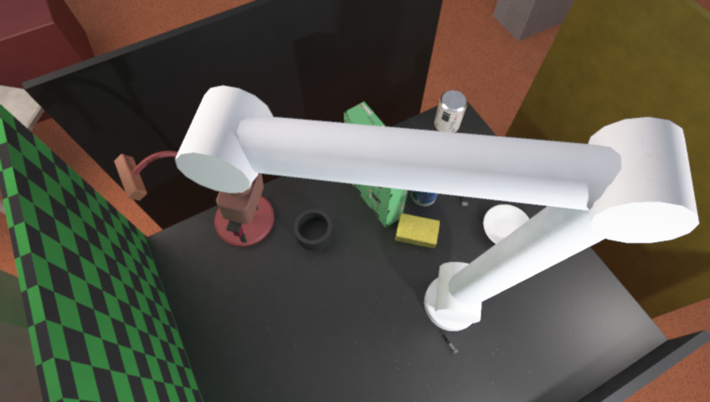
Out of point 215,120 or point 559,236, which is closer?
point 215,120

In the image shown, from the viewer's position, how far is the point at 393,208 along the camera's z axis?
1.063 metres

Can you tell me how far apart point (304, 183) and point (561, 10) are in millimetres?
1833

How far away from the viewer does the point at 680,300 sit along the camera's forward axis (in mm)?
1385

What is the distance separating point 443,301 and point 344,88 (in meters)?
0.732

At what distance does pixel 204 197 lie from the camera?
56.94 inches

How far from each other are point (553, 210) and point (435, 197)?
0.576 meters

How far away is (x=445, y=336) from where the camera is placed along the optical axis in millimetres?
1013

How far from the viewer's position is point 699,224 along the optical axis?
3.967ft

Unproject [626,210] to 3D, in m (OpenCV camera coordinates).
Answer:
(0.280, 0.010, 0.452)

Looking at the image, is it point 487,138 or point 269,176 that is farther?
point 269,176

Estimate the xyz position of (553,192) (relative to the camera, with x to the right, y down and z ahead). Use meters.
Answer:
(0.218, -0.010, 0.481)

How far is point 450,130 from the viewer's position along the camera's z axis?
4.146 feet

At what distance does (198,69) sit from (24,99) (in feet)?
3.083

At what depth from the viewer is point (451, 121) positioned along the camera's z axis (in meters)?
1.228

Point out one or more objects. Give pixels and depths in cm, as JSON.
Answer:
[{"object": "bowl", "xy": [503, 221], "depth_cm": 115.1}, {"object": "can", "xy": [450, 111], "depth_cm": 119.2}, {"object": "sponge", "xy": [417, 231], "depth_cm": 110.3}]

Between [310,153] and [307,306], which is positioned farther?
[307,306]

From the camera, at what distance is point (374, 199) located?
110.2 cm
